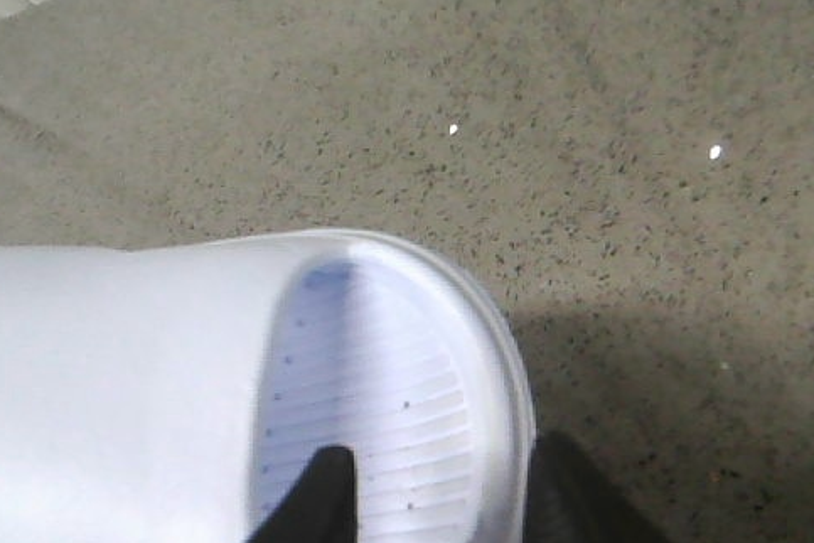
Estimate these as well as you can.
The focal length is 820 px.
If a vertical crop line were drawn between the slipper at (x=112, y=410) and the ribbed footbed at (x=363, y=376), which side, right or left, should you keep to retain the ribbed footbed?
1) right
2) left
1

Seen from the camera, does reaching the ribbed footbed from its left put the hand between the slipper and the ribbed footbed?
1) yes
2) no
1

